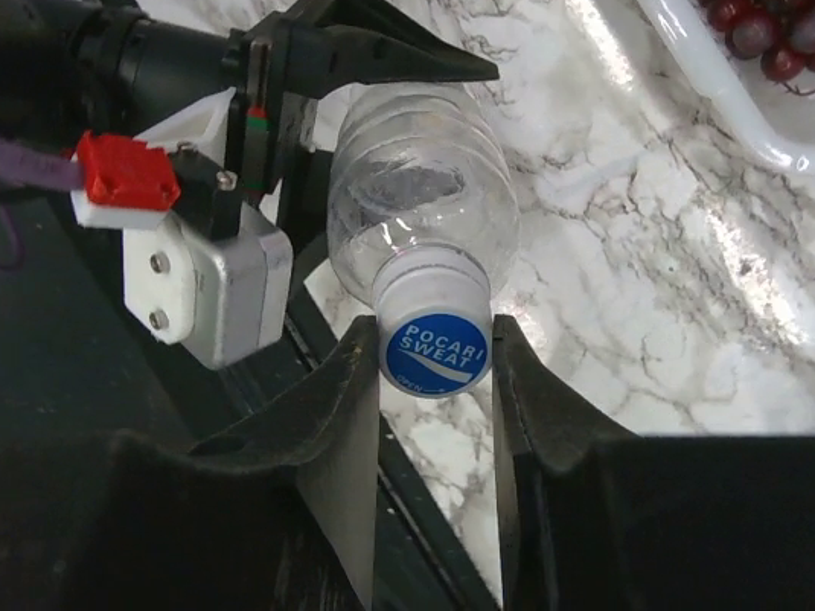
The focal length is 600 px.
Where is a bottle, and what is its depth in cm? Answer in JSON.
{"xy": [422, 221], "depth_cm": 17.0}
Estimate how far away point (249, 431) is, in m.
0.08
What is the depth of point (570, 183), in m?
0.39
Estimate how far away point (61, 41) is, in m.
0.20
